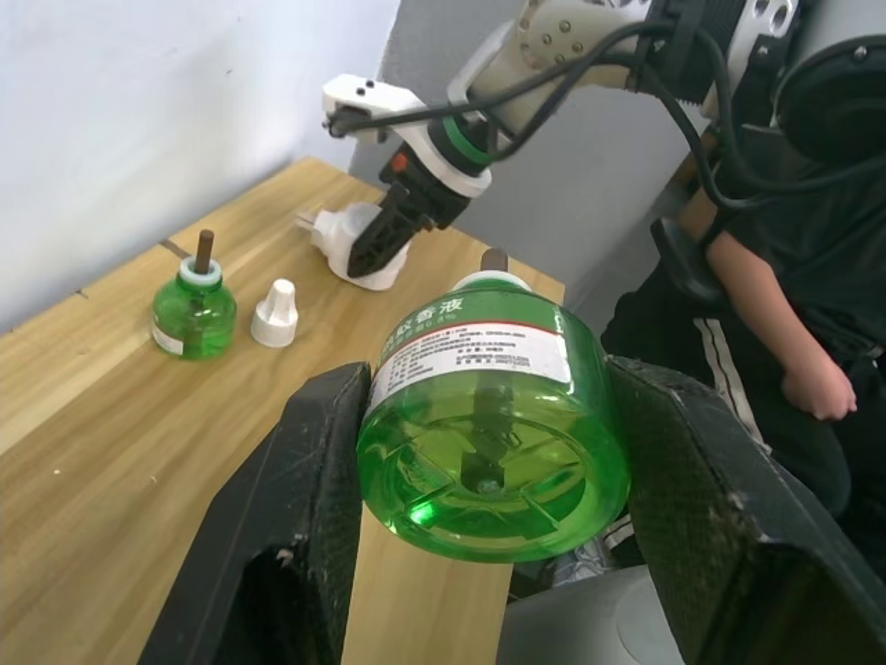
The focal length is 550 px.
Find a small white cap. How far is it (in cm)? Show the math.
Location: (274, 319)
Edges: (269, 345), (285, 280)
Size in the image = √((285 − 269)² + (345 − 280)²) = 67 px
Real size ≈ 4.4 cm
Distance from the camera = focal length × real size ÷ size in the image = 550 × 4.4 ÷ 67 = 36.1 cm
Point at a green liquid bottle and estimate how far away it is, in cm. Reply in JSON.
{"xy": [195, 308], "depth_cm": 30.7}
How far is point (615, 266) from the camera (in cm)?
89.9
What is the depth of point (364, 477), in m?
0.09
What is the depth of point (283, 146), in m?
0.53
